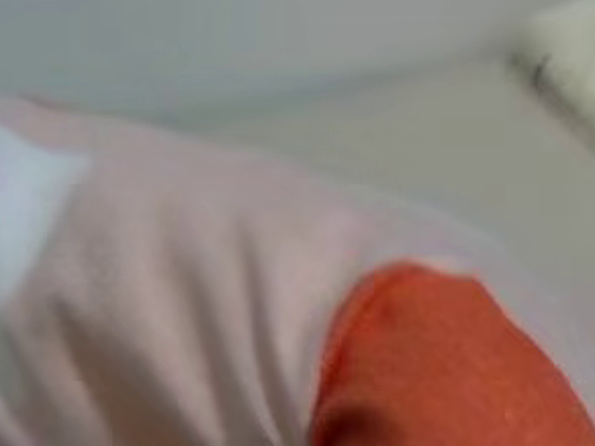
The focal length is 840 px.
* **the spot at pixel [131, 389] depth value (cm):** 8.7
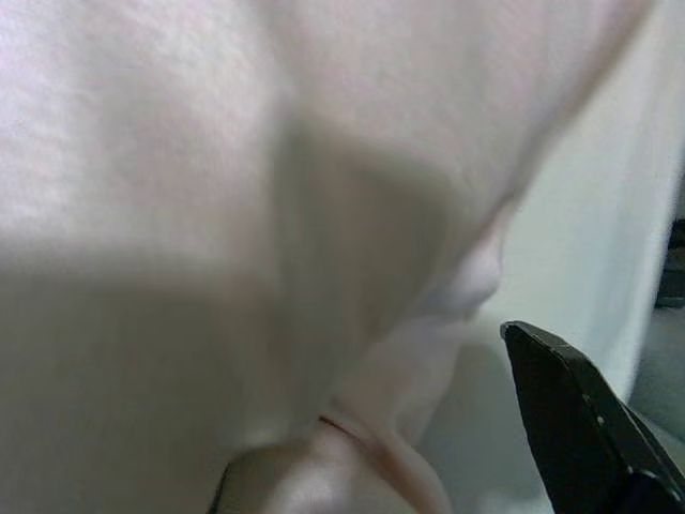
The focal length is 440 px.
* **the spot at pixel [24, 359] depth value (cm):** 7.8
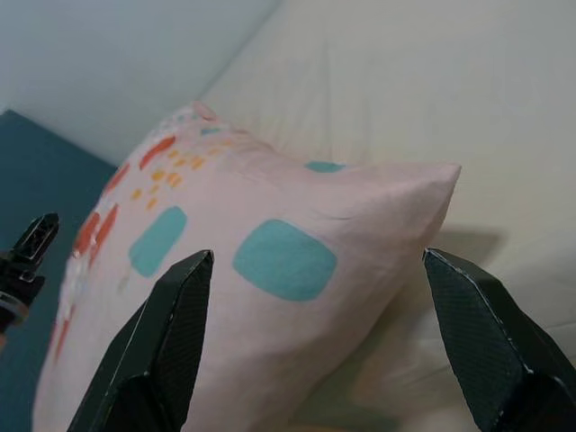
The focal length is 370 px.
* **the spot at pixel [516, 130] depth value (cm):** 22.4
